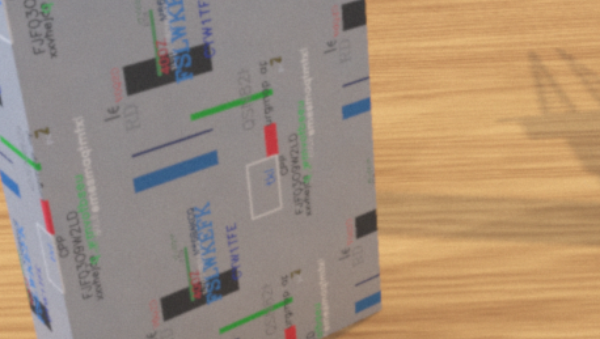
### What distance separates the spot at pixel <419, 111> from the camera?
86.2cm

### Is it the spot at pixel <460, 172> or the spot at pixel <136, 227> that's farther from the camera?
the spot at pixel <460, 172>

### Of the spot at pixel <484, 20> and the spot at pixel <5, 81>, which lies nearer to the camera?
the spot at pixel <5, 81>

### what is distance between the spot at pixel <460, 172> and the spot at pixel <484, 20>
34.6cm

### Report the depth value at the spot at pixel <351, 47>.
53.0cm

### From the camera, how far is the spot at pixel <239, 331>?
54.7cm

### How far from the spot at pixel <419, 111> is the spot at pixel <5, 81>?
46.8cm

